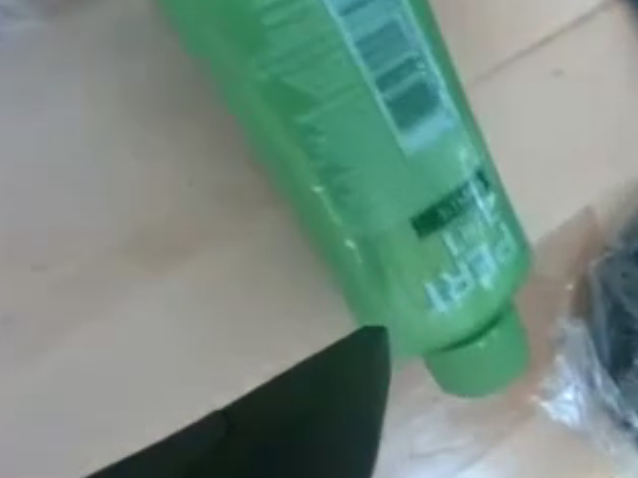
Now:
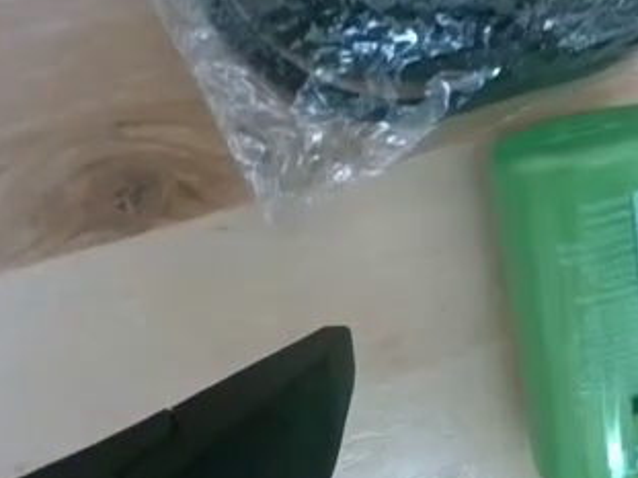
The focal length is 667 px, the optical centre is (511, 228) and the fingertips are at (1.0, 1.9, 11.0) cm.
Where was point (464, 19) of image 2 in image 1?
out of view
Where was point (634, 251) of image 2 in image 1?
[341, 45]
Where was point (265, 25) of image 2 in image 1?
out of view
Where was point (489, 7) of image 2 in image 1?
out of view
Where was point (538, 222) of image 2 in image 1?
[213, 37]
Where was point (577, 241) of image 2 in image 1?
[264, 47]
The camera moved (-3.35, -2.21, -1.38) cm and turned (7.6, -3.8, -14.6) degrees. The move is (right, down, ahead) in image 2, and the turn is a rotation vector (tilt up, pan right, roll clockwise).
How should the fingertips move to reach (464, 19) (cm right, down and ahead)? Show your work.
Same point in image 1: out of view, so can't triangulate
Depth by eye ≈ 11.0 cm
Right of the camera = (x − centre x) × depth ÷ focal length = (464 − 511) × 11.0 ÷ 667 = -0.8 cm
Down from the camera = (y − centre y) × depth ÷ focal length = (19 − 228) × 11.0 ÷ 667 = -3.4 cm
Offset = (right, down, depth) − fingertips = (-0.8, -3.4, 11.0) − (1.0, 1.9, 11.0) = (-1.8, -5.3, 0.0) cm
Would closing now pinch that exact spot? no
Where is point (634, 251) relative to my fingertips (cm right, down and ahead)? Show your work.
Same point in image 1: (341, 45)
Lens distortion: small
Corrected for the turn = (341, 45) rotated by (-7.6, 3.8, 14.6) degrees = (430, 109)
Parallax in x = 430 − 634 = -204 px
Pixels from centre = 430 − 511 = -81 px
Depth = (focal length × move right − pixels from centre × move ahead) ÷ parallax = (667 × (-3.35) − (-81) × (-1.38)) ÷ (-204) = (-2234.45 − 111.78) ÷ (-204) = -2346.23 ÷ (-204) = 11.5 cm
Right of the camera = (x − centre x) × depth ÷ focal length = (634 − 511) × 11.5 ÷ 667 = 2.1 cm
Down from the camera = (y − centre y) × depth ÷ focal length = (251 − 228) × 11.5 ÷ 667 = 0.4 cm
Offset = (right, down, depth) − fingertips = (2.1, 0.4, 11.5) − (1.0, 1.9, 11.0) = (1.1, -1.5, 0.5) cm
Would closing now pinch that exact spot? maybe
